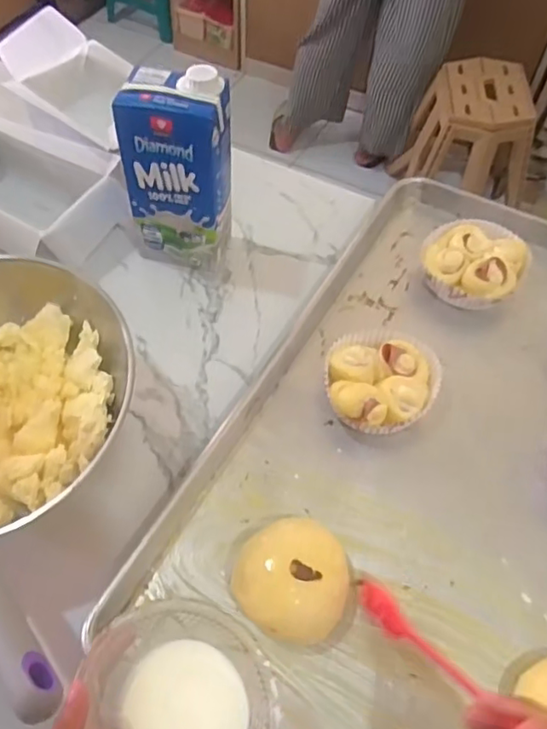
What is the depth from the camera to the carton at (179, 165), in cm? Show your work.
Opposite edges: (195, 64), (197, 266)
True size across the line of sight: about 20.2 cm
Size in the image = sqrt((197 - 195)^2 + (266 - 64)^2) = 202 px
Focal length: about 600 px
Depth = focal length * true size / size in the image = 600 * 20.2 / 202 = 60.0 cm
